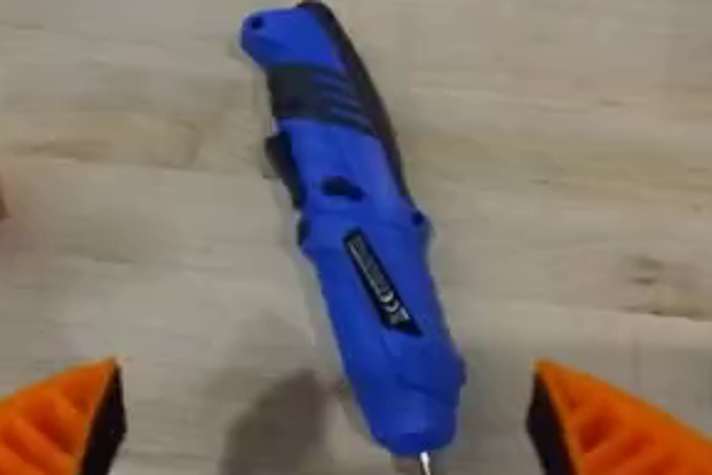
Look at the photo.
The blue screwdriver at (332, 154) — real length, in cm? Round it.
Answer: I make the blue screwdriver at (332, 154) about 20 centimetres.
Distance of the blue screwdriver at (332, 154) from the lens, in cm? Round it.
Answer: 38 centimetres or so.
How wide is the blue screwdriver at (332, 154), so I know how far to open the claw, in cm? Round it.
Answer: Around 5 centimetres across.
